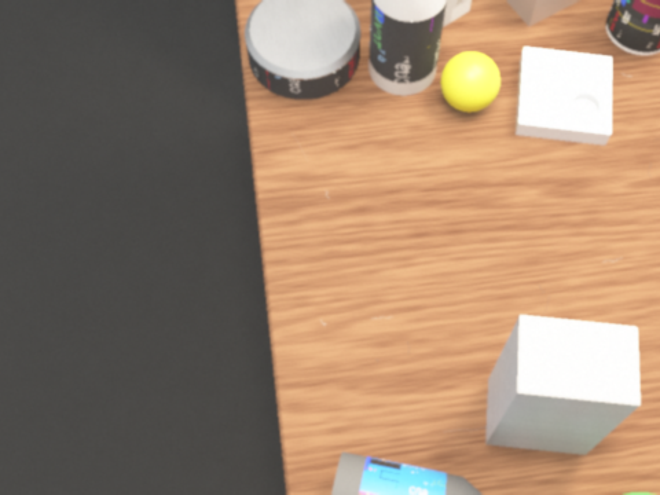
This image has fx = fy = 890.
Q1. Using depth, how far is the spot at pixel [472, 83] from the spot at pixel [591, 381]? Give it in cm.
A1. 25.6

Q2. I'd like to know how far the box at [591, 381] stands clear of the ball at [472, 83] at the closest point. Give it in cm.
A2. 19.7

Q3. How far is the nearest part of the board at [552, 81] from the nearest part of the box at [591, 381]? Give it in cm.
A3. 18.8

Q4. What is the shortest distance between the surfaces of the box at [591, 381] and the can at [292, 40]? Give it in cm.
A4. 24.1

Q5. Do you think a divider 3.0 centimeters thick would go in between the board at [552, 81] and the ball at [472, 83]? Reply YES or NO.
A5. NO

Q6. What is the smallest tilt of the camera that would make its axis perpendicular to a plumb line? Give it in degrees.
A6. 64

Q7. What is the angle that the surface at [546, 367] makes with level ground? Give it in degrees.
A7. 0

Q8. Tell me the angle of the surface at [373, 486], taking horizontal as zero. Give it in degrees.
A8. 12

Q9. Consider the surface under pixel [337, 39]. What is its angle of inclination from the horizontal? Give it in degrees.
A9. 0

